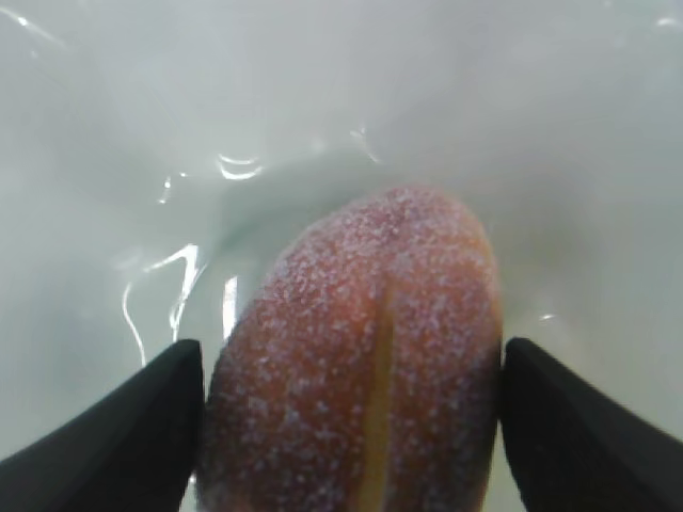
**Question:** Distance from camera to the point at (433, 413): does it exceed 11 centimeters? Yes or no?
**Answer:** No.

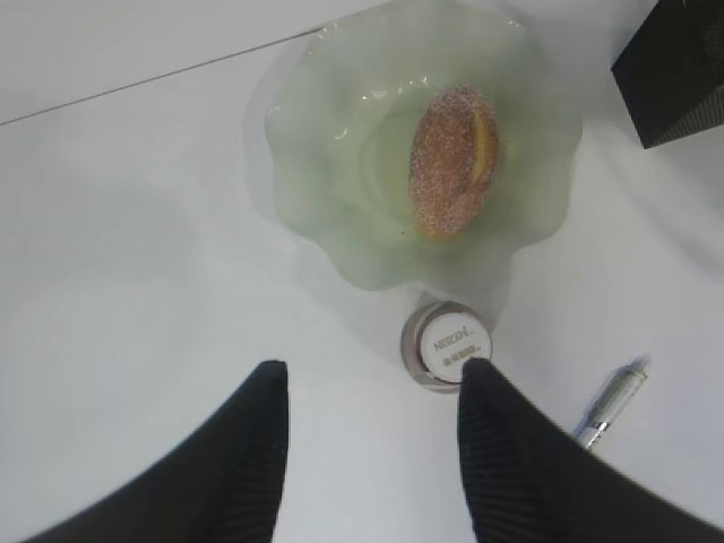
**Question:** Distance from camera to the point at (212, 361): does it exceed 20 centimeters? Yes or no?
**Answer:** Yes.

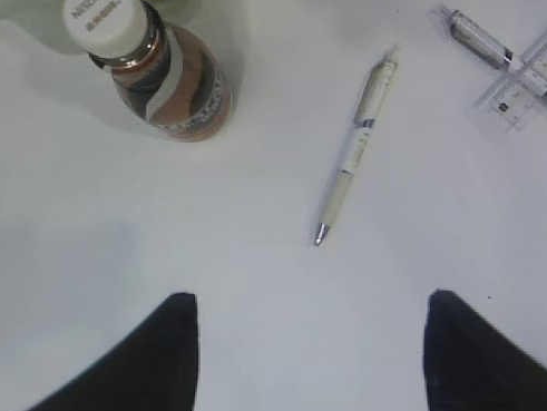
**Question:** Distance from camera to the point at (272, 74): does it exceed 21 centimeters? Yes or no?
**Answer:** Yes.

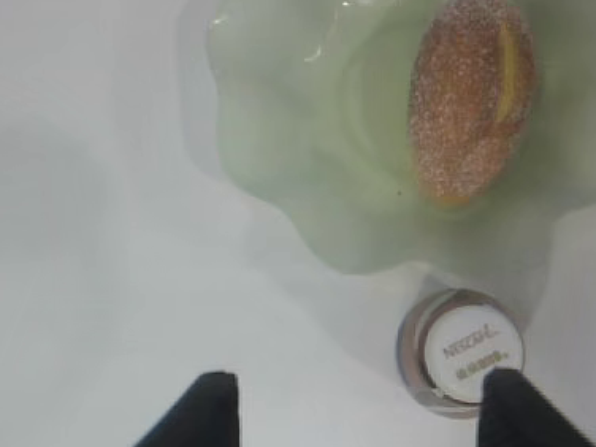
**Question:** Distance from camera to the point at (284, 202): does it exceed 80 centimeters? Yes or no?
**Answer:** No.

